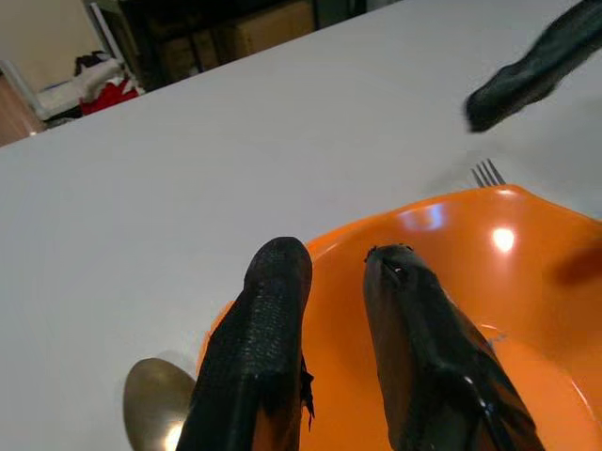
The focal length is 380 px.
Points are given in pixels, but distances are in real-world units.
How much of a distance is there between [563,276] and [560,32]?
12.2 cm

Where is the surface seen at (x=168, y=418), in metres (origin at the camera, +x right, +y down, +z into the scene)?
(-0.070, 0.096, 0.190)

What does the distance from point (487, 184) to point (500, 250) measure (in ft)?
0.38

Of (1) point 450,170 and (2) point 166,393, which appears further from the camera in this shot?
(1) point 450,170

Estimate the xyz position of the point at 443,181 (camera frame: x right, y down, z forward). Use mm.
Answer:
(112, -36, 324)

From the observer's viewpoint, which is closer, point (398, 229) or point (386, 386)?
point (386, 386)

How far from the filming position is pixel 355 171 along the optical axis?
0.35m

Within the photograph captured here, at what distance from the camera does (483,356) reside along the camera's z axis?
6.3 cm

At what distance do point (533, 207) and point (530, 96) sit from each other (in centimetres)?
8.0

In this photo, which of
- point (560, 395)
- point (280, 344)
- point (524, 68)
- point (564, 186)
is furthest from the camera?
point (564, 186)

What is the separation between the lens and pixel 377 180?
335 mm

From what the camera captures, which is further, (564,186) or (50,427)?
(564,186)

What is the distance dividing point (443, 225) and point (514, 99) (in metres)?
0.08

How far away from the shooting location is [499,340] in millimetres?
206

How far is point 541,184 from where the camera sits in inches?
11.88

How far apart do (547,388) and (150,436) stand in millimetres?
197

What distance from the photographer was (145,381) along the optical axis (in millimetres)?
207

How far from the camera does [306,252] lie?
0.339 feet

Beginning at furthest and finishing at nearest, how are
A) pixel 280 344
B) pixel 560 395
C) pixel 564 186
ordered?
1. pixel 564 186
2. pixel 560 395
3. pixel 280 344

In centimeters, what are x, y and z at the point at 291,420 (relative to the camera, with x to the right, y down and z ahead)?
(-0.3, 3.3, 6.5)

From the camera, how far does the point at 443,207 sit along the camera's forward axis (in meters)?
0.21

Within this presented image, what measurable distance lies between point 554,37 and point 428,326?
0.441 ft

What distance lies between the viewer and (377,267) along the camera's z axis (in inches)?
3.54
